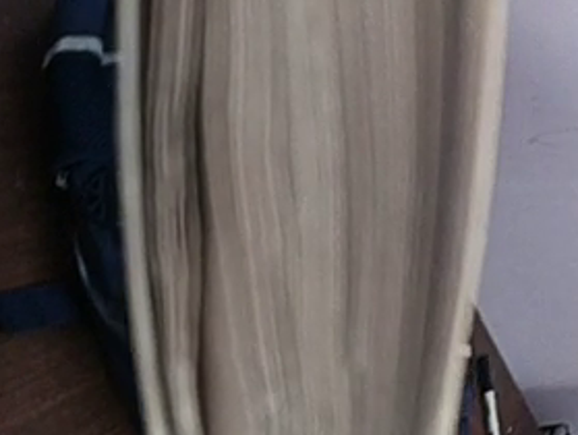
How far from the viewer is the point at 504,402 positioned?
68.2 cm

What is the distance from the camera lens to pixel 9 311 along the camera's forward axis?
0.326m

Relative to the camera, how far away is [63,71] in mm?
378

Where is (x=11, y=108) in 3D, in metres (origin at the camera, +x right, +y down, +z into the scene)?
(-0.164, -0.067, 0.390)

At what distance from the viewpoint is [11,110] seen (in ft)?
1.278

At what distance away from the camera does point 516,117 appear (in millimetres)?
724

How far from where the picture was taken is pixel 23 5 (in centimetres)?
43.8

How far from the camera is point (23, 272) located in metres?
0.346

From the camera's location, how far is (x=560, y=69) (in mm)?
689

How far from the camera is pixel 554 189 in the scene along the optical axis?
0.719m
